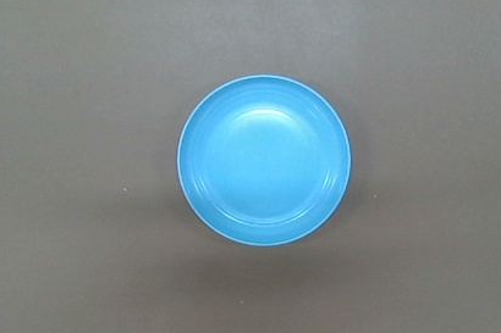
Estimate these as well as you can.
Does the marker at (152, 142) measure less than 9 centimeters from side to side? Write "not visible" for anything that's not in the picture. not visible
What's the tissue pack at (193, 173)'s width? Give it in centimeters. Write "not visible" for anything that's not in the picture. not visible
